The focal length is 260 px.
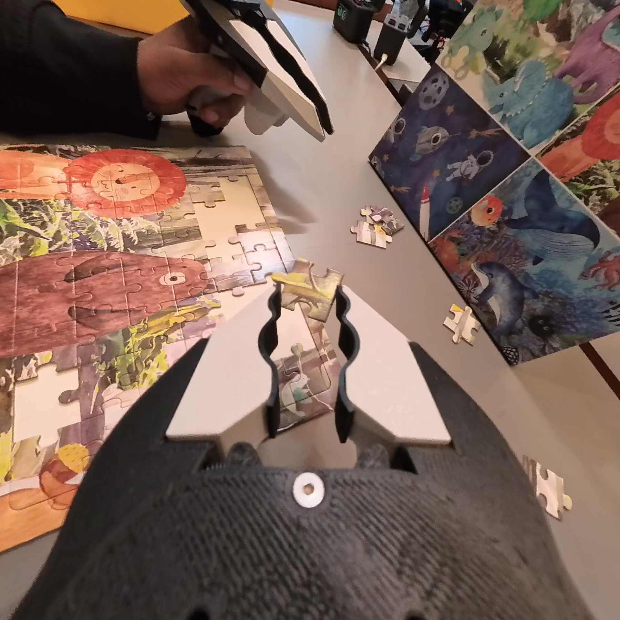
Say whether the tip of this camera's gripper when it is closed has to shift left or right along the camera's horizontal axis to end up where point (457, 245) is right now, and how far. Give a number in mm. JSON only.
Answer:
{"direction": "right", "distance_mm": 157}

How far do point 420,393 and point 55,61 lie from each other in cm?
35.5

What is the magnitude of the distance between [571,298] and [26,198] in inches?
17.63

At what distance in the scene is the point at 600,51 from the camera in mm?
187

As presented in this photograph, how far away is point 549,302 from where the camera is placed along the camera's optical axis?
0.22m

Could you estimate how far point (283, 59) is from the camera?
230 millimetres

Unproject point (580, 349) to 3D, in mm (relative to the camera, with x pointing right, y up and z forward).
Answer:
(296, -43, 285)

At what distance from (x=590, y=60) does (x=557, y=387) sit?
0.27 meters

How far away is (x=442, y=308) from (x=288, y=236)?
17.2 cm

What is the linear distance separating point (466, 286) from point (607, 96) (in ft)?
0.54

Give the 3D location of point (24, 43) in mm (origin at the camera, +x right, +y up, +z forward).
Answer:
(-220, 206, 201)

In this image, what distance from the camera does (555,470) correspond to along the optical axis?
213mm

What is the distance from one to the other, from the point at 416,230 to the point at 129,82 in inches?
12.42

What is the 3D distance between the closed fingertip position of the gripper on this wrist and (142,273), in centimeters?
14.2

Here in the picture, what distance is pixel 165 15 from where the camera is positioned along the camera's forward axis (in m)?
0.35

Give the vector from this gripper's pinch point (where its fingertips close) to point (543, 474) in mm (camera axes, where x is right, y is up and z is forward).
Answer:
(188, -146, 56)

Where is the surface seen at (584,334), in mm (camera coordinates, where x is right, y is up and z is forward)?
(219, -20, 207)

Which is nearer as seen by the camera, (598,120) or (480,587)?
(480,587)

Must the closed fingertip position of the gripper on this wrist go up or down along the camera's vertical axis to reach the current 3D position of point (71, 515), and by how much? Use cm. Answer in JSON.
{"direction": "down", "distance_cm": 5.4}

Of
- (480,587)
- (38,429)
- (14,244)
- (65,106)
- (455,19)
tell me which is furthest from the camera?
(455,19)

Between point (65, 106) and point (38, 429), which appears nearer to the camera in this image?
point (38, 429)

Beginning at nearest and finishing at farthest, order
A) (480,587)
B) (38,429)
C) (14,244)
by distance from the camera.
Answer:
(480,587) → (38,429) → (14,244)

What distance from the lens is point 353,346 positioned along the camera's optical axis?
97 mm

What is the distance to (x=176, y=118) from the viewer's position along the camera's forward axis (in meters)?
0.30

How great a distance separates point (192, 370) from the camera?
81 mm

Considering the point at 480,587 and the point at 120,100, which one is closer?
the point at 480,587

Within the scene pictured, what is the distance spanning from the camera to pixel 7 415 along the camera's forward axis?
14.7cm
